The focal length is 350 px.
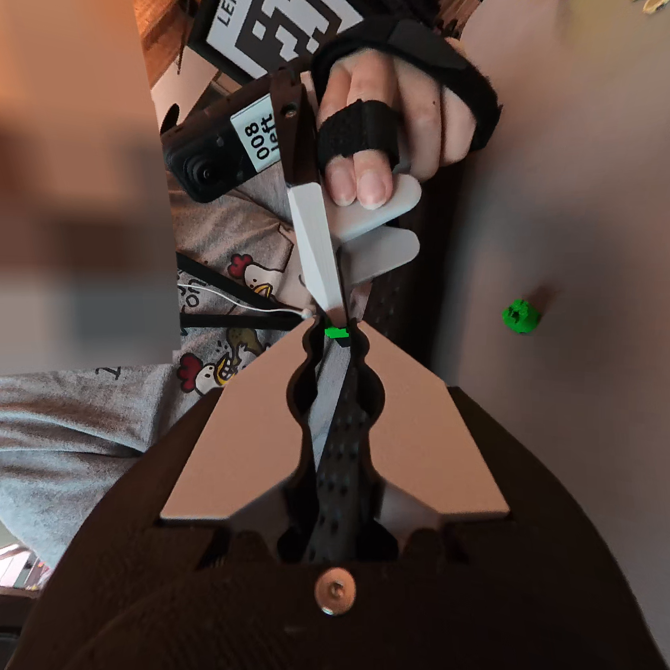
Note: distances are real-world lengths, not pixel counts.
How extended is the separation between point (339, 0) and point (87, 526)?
2.943ft

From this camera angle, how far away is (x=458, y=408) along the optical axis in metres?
0.086

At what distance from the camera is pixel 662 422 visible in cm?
12.2

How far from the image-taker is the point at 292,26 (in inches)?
26.85

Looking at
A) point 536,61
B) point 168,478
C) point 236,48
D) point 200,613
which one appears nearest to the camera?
point 200,613

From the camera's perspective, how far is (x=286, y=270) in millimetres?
387

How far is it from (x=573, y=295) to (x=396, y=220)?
204 millimetres

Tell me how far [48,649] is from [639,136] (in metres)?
0.287

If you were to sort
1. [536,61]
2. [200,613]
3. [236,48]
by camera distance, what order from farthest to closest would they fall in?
[236,48] > [536,61] > [200,613]

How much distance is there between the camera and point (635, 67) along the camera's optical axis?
21.1cm

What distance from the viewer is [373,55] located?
0.569 ft

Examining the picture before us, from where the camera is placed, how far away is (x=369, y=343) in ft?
0.372

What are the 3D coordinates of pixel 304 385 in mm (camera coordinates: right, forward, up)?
(-9, 101, -15)

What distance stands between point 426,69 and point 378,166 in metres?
0.061

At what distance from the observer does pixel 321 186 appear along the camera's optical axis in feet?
0.536

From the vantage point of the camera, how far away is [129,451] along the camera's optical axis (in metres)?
0.298

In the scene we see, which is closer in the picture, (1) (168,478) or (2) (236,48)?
(1) (168,478)

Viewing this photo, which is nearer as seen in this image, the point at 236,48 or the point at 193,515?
the point at 193,515

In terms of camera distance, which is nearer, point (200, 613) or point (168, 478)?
point (200, 613)

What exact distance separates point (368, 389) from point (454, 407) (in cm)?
2.5

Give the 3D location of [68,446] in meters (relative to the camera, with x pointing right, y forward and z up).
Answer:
(-0.208, 0.274, -0.088)

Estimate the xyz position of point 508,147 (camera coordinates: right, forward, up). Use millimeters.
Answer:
(143, 290, 154)

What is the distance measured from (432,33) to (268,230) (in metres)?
0.252
